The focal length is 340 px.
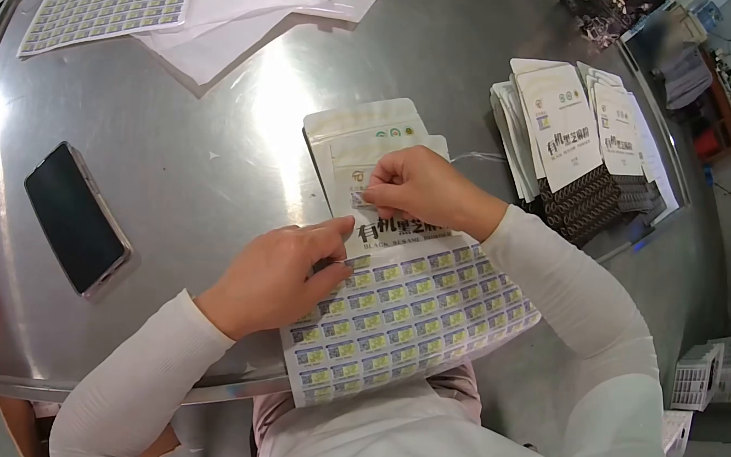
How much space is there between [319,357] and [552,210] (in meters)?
0.325

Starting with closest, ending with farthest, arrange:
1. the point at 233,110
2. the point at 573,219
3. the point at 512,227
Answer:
the point at 512,227 < the point at 233,110 < the point at 573,219

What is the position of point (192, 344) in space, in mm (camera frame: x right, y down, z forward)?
(-116, 82, 202)

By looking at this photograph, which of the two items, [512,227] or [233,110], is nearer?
[512,227]

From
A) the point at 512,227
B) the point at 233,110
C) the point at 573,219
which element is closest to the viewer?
the point at 512,227

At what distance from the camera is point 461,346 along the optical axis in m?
0.324

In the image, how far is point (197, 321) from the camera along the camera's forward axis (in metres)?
0.206

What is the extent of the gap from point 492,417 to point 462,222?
4.246 ft

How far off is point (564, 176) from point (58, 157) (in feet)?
2.031

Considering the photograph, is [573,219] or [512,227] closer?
[512,227]

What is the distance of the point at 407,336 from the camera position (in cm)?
30.4

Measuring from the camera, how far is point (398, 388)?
1.389 ft

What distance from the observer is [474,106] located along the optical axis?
42.9 cm

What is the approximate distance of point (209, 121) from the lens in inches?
12.55

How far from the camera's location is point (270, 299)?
227 mm

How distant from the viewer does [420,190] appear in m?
0.284

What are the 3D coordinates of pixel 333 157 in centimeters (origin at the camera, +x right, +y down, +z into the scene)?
(-3.1, -7.1, 33.3)

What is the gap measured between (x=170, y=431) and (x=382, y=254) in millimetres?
808

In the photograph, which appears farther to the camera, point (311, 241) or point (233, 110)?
point (233, 110)

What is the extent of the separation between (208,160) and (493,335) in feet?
1.160

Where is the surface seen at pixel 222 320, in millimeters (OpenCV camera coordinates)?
(-98, 66, 214)

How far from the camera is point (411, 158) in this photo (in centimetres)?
29.3

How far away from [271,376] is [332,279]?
111mm
